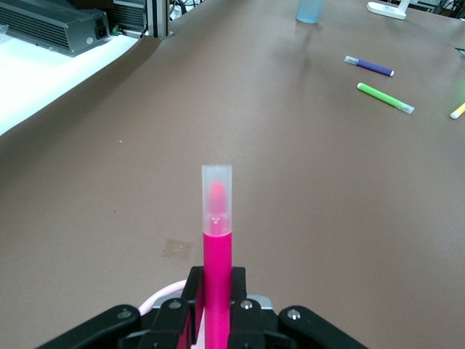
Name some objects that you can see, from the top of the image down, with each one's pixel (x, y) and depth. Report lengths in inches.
1. purple marker: [366, 65], 29.6 in
2. green marker: [363, 87], 25.3 in

